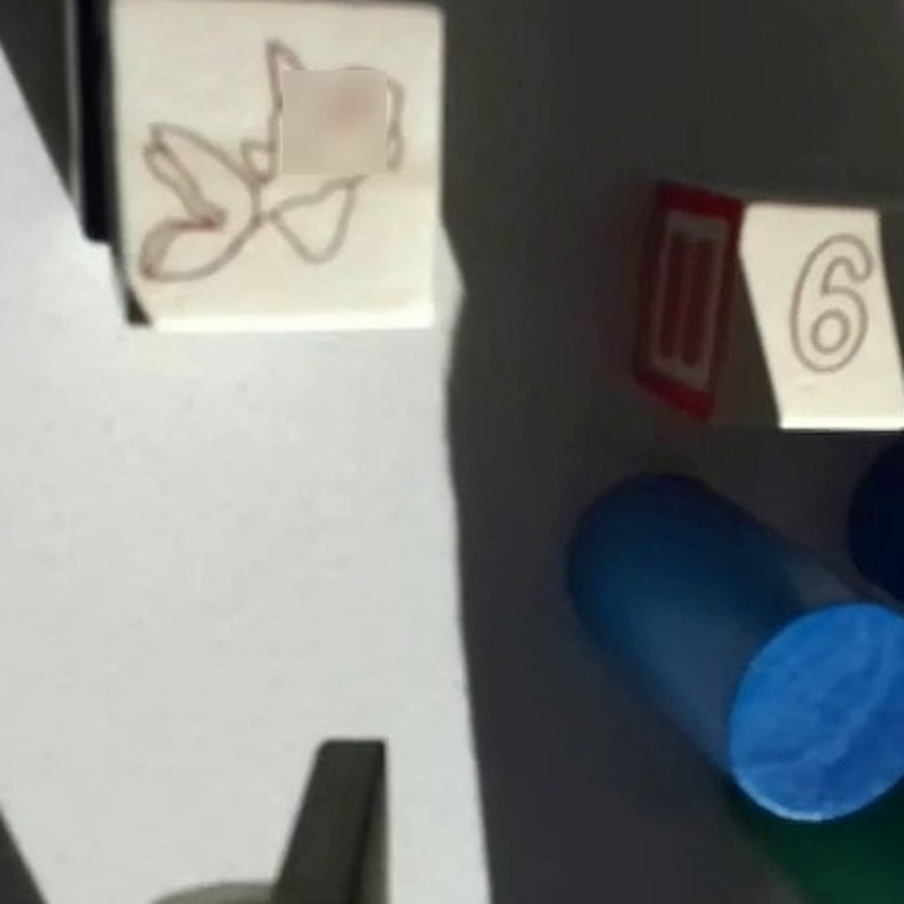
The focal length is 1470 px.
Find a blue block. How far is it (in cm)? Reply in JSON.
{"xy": [782, 668], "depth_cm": 17.5}
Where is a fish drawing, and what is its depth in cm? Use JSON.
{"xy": [275, 183], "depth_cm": 13.7}
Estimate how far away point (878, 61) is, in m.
0.21
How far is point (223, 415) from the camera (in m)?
0.20
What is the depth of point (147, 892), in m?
0.23
